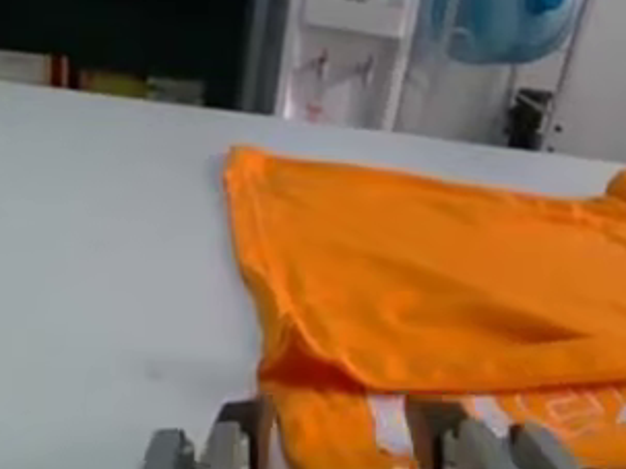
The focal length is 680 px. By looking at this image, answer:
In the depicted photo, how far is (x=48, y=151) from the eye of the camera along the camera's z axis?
0.473m

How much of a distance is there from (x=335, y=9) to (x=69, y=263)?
1.281 metres

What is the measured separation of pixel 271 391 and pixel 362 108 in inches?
56.83

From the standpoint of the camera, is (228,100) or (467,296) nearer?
(467,296)

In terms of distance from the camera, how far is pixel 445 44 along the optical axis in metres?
1.670

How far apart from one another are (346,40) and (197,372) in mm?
1377

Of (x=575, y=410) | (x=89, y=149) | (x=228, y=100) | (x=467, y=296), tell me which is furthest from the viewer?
(x=228, y=100)

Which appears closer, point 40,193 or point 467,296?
point 467,296

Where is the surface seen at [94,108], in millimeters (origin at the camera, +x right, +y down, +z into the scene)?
(-188, -108, 585)

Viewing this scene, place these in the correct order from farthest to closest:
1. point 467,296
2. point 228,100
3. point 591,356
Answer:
point 228,100
point 467,296
point 591,356

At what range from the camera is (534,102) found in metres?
1.961

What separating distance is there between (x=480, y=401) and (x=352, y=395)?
0.188ft

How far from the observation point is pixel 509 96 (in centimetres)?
208.8

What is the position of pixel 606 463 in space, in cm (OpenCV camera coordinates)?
(11.5, 9.0, 26.2)

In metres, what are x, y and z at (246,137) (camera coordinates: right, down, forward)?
(-0.057, -0.083, 0.586)

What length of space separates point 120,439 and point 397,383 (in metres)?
0.114

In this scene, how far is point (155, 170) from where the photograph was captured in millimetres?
476

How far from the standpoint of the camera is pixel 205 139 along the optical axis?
0.560m

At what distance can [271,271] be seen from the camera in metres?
0.354

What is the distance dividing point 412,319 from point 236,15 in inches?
63.23

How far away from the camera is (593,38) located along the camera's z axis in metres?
2.061

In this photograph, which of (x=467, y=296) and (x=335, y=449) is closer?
(x=335, y=449)

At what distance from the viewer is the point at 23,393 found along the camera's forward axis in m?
0.247
